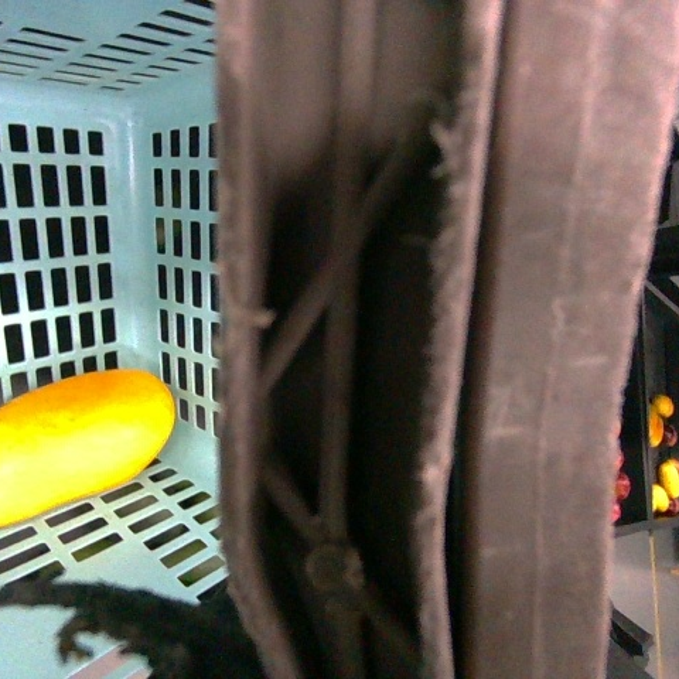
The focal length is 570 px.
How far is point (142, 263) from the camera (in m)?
0.336
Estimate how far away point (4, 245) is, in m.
0.291
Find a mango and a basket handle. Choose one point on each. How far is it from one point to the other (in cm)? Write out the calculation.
Mango: pixel (67, 446), depth ≈ 28.5 cm
Basket handle: pixel (187, 167), depth ≈ 29.2 cm
Gap in the image plane ≈ 15.5 cm
Depth gap = 29.2 − 28.5 = 0.7 cm
Straight-line distance = √(gap in the image plane² + depth gap²) = √(15.5² + 0.7²) = 15.5 cm
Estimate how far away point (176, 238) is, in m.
0.314
